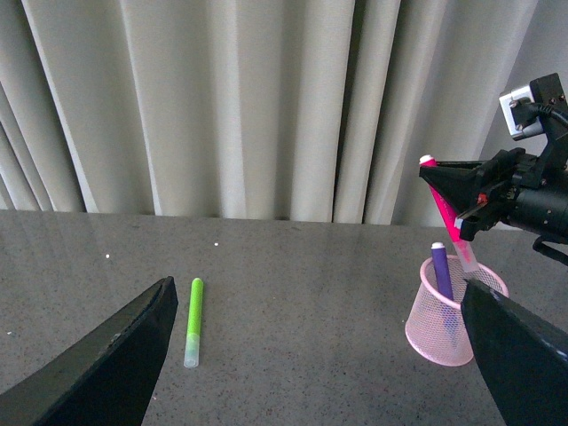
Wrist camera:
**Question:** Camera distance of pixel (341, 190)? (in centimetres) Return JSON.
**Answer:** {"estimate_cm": 64.1}

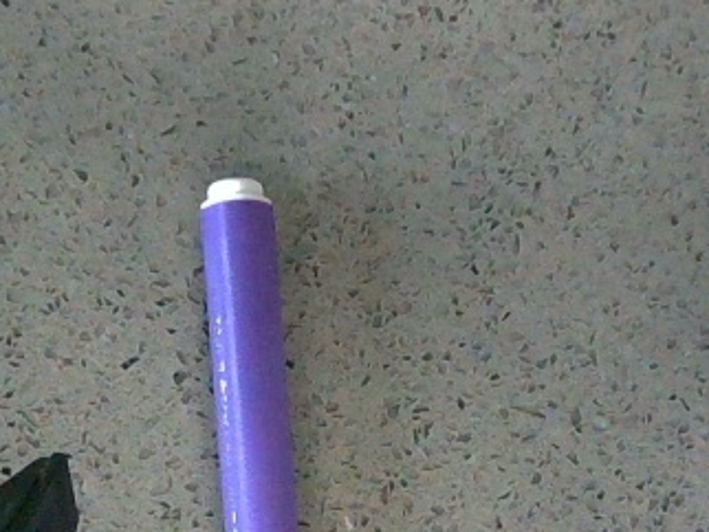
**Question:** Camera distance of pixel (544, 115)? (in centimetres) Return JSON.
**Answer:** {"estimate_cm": 21.2}

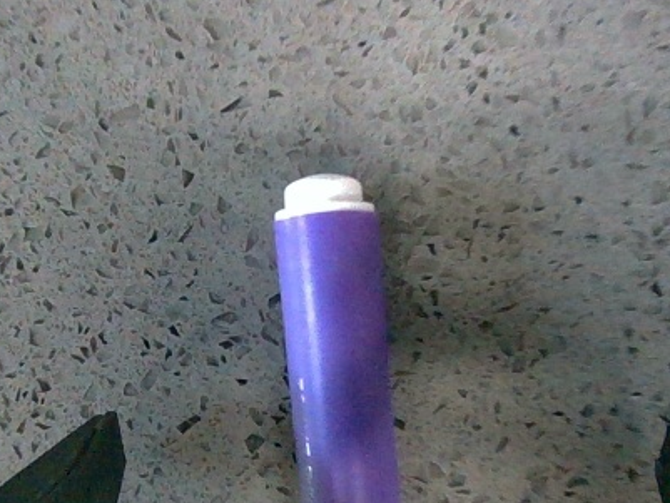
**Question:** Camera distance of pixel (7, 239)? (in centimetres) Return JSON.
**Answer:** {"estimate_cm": 10.8}

